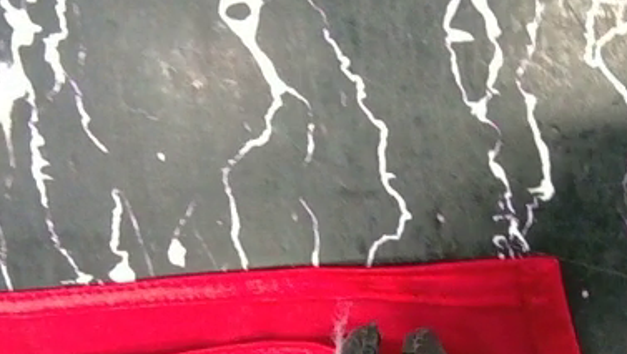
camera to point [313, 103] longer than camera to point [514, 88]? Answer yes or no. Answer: Yes.
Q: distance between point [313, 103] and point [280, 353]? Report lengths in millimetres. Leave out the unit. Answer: 64
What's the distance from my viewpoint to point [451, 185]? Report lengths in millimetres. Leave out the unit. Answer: 157
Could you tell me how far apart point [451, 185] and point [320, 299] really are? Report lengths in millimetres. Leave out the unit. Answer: 45
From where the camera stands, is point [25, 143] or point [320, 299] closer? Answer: point [320, 299]
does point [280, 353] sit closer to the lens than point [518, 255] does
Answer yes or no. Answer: No.
